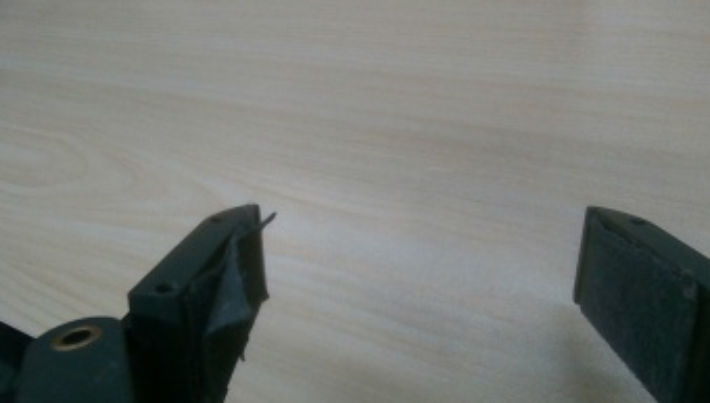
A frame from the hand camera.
For this image, determine the depth of the spot at <303, 159>. In inches, please. Format: JSON
Answer: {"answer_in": 6.9}
How far back from the lens is the spot at <521, 63> (inches)? Format: JSON
Answer: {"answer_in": 6.6}
What is the depth value of the spot at <577, 78> (inches)? Format: JSON
Answer: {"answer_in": 6.1}
Which is the closer of the two, the spot at <291, 199> or the spot at <278, 401>? Format: JSON
Answer: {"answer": "spot at <278, 401>"}
If I'm looking through this camera, how far away is the spot at <13, 44> (inches)? Format: JSON
Answer: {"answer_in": 11.2}
From this vantage point, how far off is the spot at <690, 299> (inches)? Format: JSON
Answer: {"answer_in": 2.3}
Distance from the spot at <690, 299> to the spot at <291, 199> (inches)? Format: JSON
Answer: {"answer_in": 5.1}
Can you measure the spot at <303, 159> to the spot at <521, 63> (inches)? Format: JSON
Answer: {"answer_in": 3.5}
